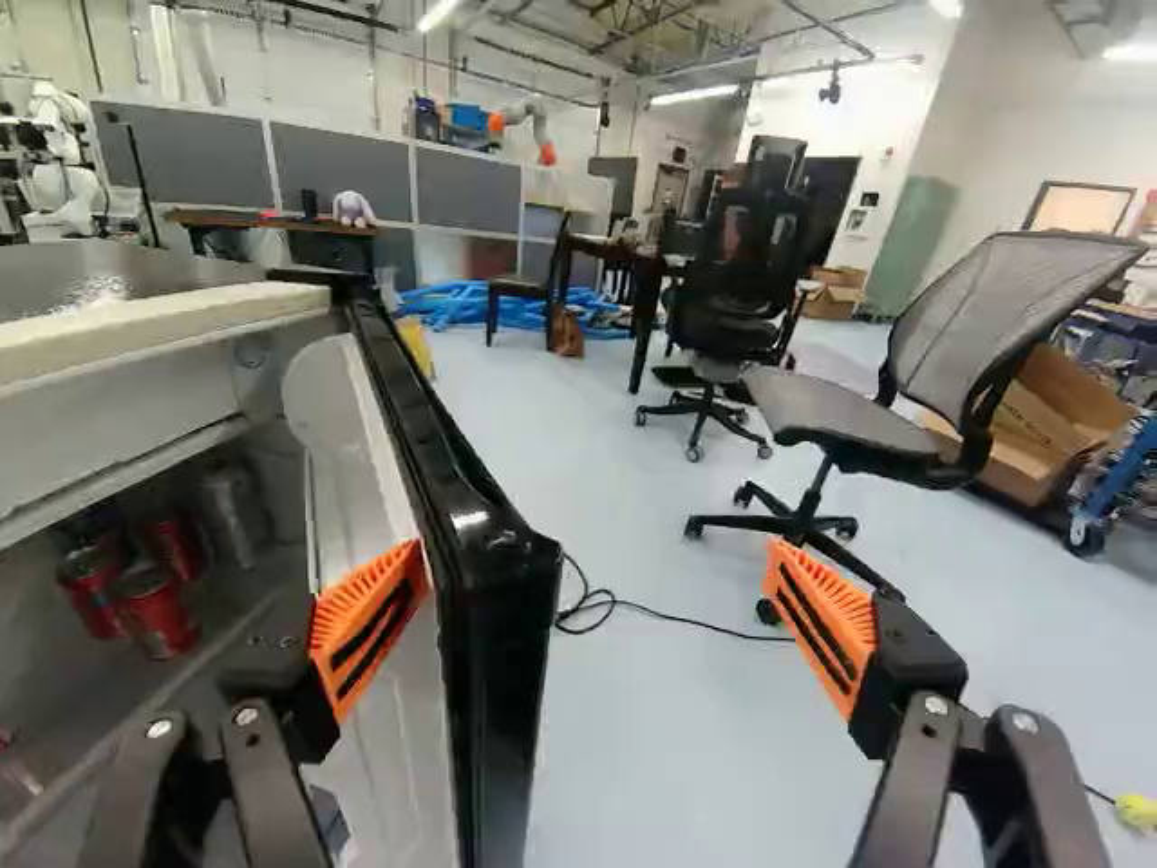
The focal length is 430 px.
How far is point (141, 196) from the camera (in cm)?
218.6
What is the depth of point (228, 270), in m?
0.438
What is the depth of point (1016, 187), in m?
4.689
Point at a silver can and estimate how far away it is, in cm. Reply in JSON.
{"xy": [230, 505], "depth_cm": 55.7}
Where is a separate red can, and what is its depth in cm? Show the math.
Position in the image: (154, 613)
Edges: (138, 570), (174, 655)
Apparent size = √((174 − 138)² + (655 − 570)²) = 92 px
Real size ≈ 10.5 cm
Distance = focal length × real size ÷ apparent size = 430 × 10.5 ÷ 92 = 49.1 cm
